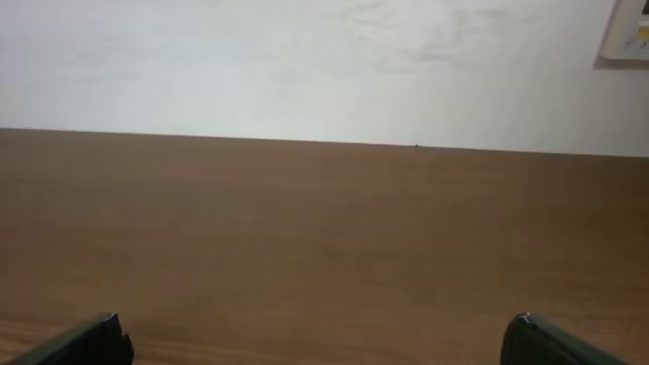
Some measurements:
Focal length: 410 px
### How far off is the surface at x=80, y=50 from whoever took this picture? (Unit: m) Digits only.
0.58

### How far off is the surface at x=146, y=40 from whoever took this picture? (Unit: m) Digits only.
0.57

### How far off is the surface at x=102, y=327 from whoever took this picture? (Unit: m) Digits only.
0.08

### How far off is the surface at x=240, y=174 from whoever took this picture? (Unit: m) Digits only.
0.53

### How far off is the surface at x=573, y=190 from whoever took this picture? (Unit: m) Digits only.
0.52

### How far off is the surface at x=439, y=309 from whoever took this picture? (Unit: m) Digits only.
0.33

